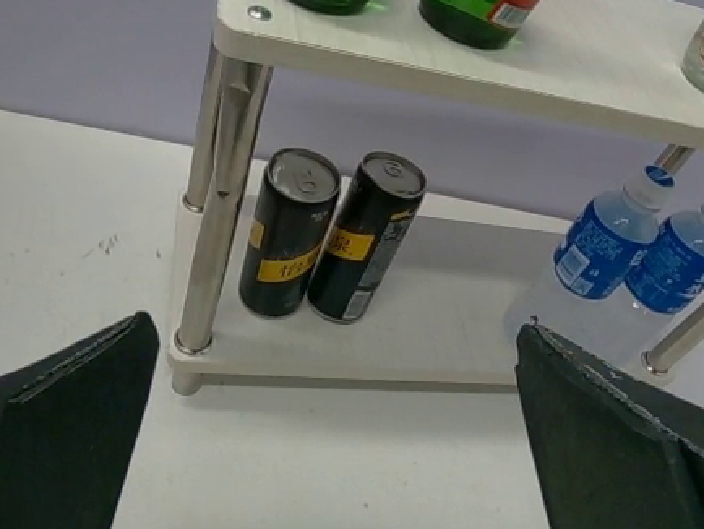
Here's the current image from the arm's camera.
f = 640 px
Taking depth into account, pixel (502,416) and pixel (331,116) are 38.4 cm apart.
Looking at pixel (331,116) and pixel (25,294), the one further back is pixel (331,116).
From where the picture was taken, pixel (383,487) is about 54.4 cm away.
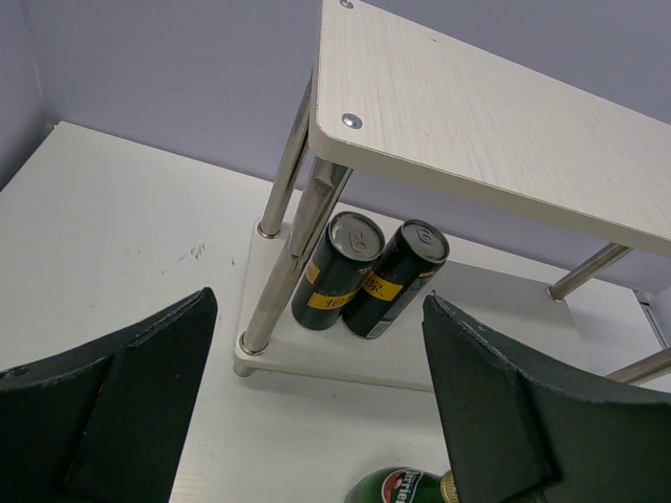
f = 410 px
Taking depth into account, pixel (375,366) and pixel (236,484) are 18.7 cm apart.
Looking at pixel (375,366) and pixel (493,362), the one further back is pixel (375,366).
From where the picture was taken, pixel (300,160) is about 43.2 cm away.
